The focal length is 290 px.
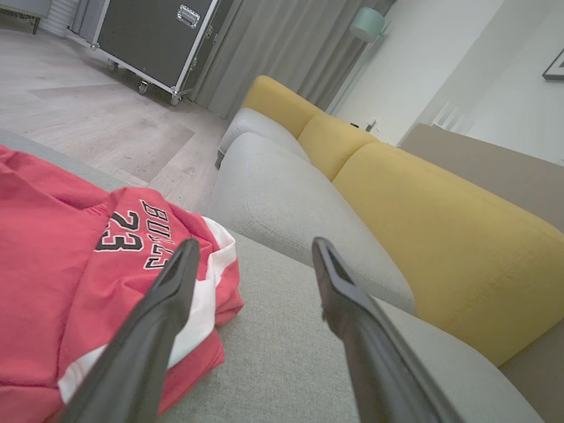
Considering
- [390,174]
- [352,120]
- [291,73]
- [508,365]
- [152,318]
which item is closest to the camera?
[152,318]

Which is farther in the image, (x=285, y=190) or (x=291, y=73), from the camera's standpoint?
(x=291, y=73)

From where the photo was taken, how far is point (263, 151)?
119.0 cm

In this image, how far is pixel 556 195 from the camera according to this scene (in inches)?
38.88

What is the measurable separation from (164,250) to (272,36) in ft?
11.678

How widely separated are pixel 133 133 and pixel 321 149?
121.8 cm

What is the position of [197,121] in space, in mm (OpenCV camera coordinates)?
(-754, -799, 2534)

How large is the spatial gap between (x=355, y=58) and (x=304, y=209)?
127.61 inches

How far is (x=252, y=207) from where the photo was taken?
671mm

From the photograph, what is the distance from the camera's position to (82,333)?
0.439 ft

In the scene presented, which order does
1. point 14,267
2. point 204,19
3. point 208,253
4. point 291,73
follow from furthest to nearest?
1. point 291,73
2. point 204,19
3. point 208,253
4. point 14,267

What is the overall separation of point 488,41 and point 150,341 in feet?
7.466

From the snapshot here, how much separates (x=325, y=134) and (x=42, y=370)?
2178 millimetres

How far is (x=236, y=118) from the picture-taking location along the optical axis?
209.1cm

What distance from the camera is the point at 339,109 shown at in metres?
3.168

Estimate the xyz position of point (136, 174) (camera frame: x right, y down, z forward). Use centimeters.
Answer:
(-61.2, -15.9, 116.7)

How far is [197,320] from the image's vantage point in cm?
15.5

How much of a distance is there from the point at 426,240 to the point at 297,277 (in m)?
0.666

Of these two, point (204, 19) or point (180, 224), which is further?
point (204, 19)

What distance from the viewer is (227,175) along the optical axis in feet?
3.243

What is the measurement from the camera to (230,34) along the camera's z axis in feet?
10.213

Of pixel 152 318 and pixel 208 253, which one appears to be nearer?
pixel 152 318

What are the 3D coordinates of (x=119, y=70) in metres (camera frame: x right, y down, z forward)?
(-1.483, -1.295, 2.527)
